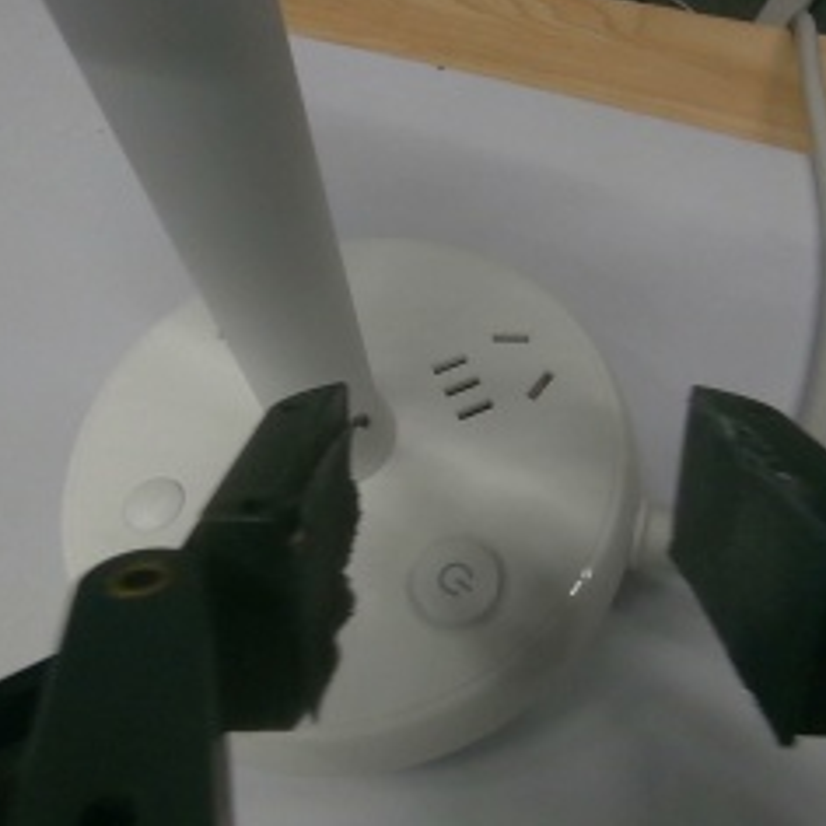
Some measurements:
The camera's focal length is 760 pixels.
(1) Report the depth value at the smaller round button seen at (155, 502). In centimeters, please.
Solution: 15
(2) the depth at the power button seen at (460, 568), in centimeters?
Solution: 14
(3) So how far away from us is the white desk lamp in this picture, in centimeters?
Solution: 15
